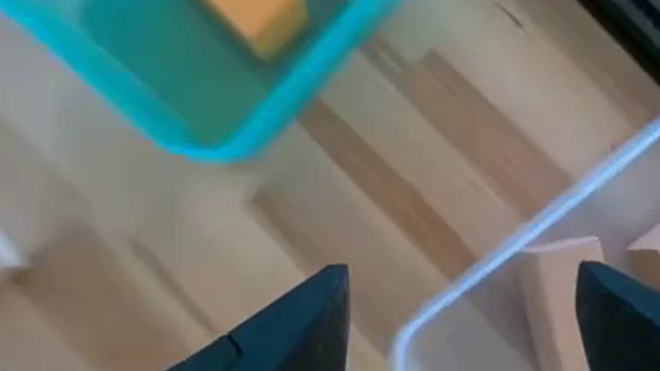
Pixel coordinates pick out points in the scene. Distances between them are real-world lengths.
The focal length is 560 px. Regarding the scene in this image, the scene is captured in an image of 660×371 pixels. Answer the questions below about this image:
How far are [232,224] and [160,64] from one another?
0.080 meters

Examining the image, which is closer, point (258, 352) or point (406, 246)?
point (258, 352)

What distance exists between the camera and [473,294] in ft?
0.815

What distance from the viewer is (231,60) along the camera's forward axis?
0.866ft

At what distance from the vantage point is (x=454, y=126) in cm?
25.6

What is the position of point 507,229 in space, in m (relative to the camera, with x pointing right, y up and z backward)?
(0.082, -0.020, -0.249)

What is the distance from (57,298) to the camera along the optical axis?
0.255 m

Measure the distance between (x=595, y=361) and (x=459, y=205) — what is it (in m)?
0.165

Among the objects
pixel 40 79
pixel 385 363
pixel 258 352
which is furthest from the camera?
pixel 40 79

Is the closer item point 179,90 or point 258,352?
point 258,352

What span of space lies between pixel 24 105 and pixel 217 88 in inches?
3.26

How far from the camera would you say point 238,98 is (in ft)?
0.859

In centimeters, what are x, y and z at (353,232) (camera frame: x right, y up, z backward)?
(1.1, -2.1, -25.3)

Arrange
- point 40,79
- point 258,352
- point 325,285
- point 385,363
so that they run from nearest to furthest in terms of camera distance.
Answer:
point 258,352 < point 325,285 < point 385,363 < point 40,79

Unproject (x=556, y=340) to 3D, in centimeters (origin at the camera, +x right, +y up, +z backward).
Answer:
(9.0, -6.2, -21.1)

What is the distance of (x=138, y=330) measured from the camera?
25.2 cm

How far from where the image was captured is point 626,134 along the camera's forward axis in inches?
9.84

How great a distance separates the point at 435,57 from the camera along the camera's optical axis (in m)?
0.260

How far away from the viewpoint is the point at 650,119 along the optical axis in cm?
25.0

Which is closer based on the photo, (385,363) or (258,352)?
(258,352)

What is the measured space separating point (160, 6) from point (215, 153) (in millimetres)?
106

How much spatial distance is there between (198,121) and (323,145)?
57 millimetres

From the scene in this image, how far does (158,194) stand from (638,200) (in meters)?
0.220
